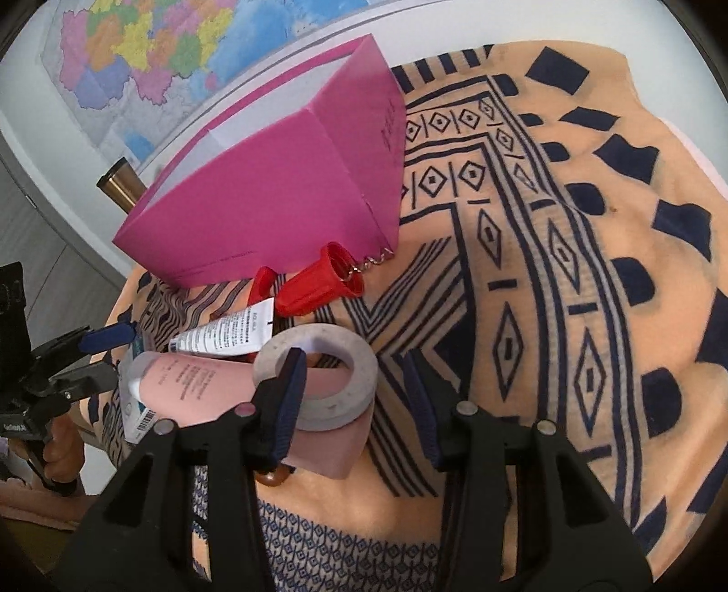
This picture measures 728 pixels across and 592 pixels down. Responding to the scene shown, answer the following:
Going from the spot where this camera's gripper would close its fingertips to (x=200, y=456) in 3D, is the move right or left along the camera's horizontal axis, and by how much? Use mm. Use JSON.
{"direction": "left", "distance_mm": 46}

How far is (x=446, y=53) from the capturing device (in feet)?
0.745

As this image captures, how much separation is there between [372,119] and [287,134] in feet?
0.275

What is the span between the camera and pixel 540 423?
63 millimetres

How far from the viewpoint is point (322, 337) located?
0.453 ft

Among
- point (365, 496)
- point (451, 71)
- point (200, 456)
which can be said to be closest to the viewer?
point (200, 456)

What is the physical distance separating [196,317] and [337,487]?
0.204m

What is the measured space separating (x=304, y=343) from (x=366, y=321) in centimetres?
3.7

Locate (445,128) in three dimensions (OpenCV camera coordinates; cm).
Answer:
(9.2, -15.7, 23.7)

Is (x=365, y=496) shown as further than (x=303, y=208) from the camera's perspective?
No

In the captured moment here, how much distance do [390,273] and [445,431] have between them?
11.1 cm

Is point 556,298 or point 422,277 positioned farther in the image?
point 422,277

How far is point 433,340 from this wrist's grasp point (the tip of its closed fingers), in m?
0.039

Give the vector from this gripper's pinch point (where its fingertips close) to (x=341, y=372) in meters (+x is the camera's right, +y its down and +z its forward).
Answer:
(-0.007, 0.006, 0.004)

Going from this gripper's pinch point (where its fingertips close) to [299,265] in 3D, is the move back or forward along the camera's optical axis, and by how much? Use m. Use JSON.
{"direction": "forward", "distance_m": 0.072}

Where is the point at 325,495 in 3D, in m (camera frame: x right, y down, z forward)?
(-0.013, 0.099, 0.105)

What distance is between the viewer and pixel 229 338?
162 mm

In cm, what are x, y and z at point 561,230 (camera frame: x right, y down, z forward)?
(11.7, -3.1, 12.4)

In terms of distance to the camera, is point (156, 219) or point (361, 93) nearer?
point (361, 93)

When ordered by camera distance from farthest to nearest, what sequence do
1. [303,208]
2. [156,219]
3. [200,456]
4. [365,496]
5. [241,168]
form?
[156,219] > [303,208] > [241,168] > [365,496] > [200,456]

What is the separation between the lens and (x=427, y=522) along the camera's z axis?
0.265 ft

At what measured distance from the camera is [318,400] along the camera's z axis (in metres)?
0.112

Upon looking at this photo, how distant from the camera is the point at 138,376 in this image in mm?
139

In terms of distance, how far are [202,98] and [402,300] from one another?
47.7 centimetres

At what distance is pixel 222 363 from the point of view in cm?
14.5

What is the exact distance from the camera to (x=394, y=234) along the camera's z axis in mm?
178

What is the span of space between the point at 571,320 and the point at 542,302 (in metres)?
0.018
